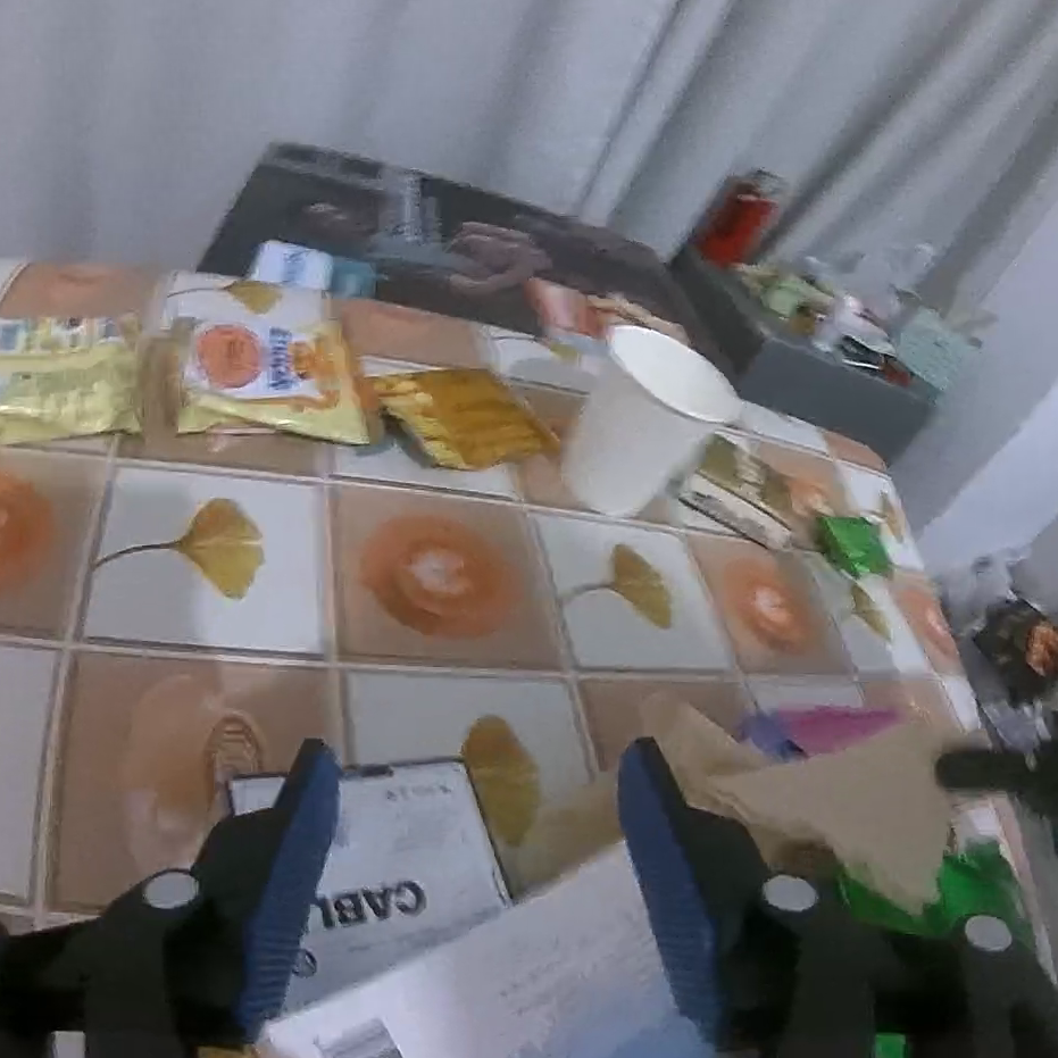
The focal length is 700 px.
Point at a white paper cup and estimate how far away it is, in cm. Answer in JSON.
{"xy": [655, 402], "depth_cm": 30.1}
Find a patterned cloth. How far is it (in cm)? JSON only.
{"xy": [11, 665], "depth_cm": 20.3}
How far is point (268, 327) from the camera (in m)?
0.326
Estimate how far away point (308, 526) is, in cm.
28.8
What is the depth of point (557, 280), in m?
0.673
